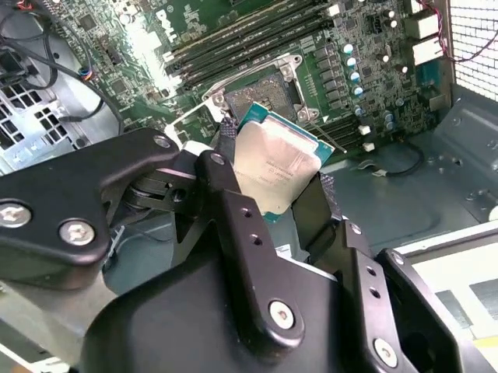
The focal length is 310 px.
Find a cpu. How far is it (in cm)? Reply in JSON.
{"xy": [275, 165], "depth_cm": 14.0}
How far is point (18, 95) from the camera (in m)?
0.290
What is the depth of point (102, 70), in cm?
29.5
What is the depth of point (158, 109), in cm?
31.4
